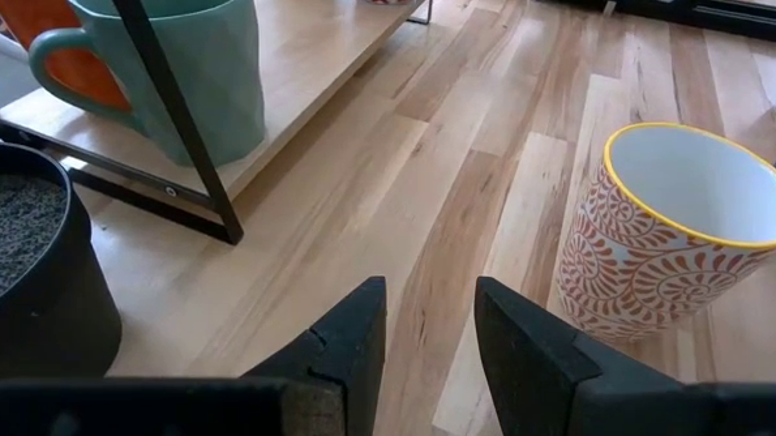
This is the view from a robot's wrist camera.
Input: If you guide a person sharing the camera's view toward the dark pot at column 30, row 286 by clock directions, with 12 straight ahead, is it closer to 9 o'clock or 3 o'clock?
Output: 9 o'clock
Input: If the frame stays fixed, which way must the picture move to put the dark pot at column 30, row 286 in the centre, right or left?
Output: right
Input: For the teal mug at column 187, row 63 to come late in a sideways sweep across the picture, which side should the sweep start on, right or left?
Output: right
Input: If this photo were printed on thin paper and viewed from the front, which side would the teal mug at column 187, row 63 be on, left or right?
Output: left
